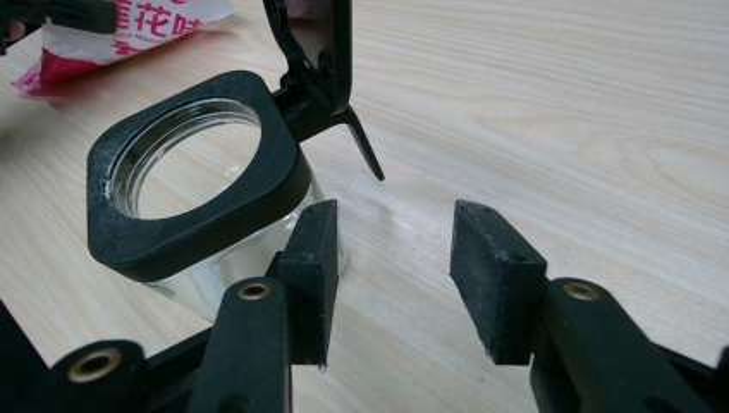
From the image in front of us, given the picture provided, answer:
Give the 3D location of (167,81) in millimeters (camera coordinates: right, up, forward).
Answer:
(-162, 104, 308)

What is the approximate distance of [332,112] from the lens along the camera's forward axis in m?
0.11

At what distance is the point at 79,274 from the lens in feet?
0.70

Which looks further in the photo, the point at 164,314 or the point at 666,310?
the point at 164,314

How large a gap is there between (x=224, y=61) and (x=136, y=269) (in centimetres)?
24.8

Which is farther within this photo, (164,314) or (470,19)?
(470,19)

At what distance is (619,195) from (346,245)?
138mm

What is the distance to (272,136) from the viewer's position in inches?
5.02

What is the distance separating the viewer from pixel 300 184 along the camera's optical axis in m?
0.12

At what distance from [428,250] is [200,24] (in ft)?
0.93

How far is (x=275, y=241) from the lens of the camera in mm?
118

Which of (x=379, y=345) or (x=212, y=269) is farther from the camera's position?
(x=379, y=345)

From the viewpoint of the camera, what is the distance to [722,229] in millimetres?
164

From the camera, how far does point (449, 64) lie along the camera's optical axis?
0.26m

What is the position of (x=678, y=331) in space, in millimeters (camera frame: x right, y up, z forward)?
(125, -49, 146)

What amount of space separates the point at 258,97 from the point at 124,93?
9.37 inches

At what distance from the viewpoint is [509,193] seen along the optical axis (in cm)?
19.3

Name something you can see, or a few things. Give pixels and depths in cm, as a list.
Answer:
- jar (198,184): 23.8 cm
